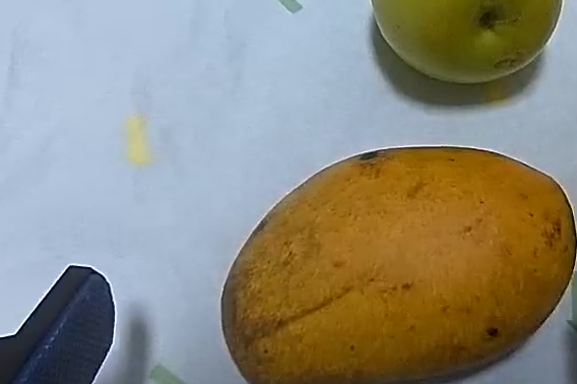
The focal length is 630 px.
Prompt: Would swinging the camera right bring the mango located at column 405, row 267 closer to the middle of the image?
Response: Yes

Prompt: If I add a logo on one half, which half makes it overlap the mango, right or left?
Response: Right

